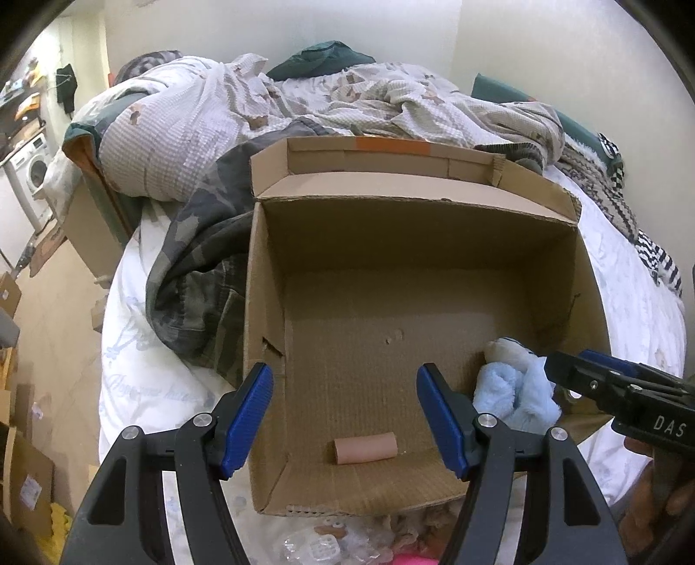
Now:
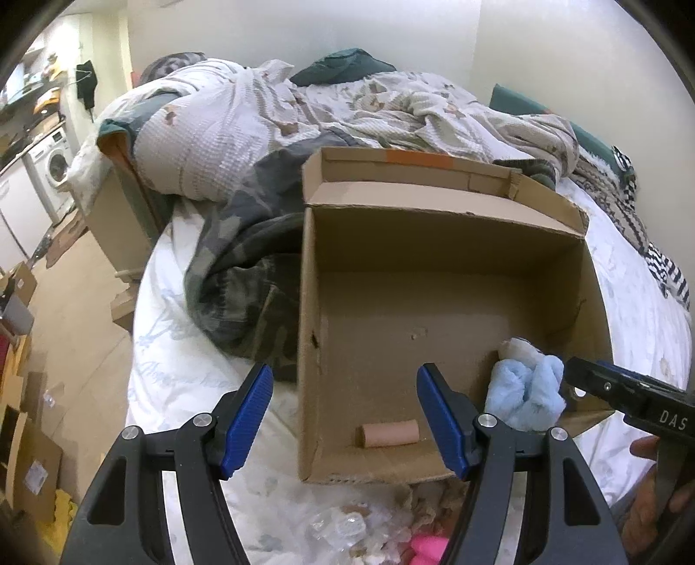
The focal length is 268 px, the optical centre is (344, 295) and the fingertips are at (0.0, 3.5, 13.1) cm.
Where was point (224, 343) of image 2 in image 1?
[184, 354]
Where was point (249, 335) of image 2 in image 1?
[210, 344]
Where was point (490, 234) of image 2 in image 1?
[471, 223]
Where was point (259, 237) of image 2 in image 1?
[219, 237]
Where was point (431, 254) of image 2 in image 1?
[404, 248]
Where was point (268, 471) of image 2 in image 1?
[236, 490]
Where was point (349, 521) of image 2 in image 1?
[322, 544]
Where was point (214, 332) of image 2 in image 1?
[173, 342]
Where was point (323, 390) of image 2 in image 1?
[290, 402]
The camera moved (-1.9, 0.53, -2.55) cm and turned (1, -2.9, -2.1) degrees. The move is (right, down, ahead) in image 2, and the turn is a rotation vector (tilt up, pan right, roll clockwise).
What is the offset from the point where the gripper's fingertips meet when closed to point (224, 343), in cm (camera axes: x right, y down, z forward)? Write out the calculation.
Same point in image 1: (184, 354)
Lens distortion: too large to triangulate
Depth ≈ 24.3 cm
Right of the camera ≈ -11.9 cm
Down from the camera ≈ 4.7 cm
From the fingertips = (right, down, depth) - fingertips = (-11.9, 4.7, 24.3) - (0.0, 3.5, 13.1) = (-11.9, 1.2, 11.2) cm
Between the fingers? no
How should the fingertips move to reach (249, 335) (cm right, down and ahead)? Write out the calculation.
Same point in image 1: (210, 344)
Lens distortion: too large to triangulate
Depth ≈ 24.4 cm
Right of the camera ≈ -9.1 cm
Down from the camera ≈ 3.8 cm
From the fingertips = (right, down, depth) - fingertips = (-9.1, 3.8, 24.4) - (0.0, 3.5, 13.1) = (-9.1, 0.3, 11.3) cm
Between the fingers? no
